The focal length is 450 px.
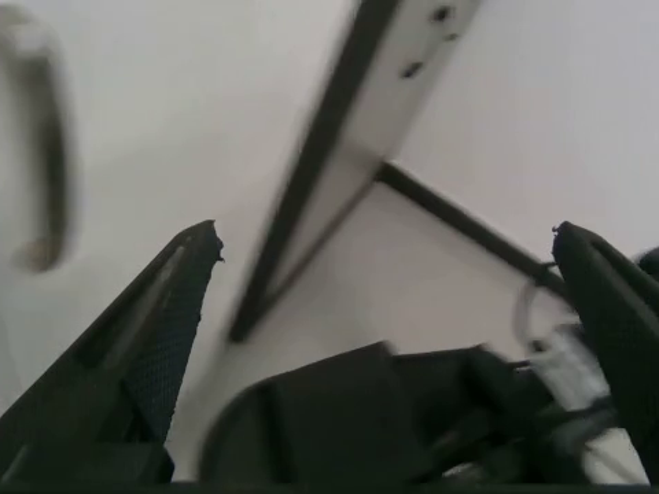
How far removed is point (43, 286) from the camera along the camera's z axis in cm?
27.4

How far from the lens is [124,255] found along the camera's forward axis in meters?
0.295

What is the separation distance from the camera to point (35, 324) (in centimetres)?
26.0

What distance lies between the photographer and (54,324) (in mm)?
262

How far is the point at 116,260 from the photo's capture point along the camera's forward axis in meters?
0.293

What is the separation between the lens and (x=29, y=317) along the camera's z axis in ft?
0.858

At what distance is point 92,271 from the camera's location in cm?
29.1

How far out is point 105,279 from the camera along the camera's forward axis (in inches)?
11.48

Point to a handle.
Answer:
[33,137]
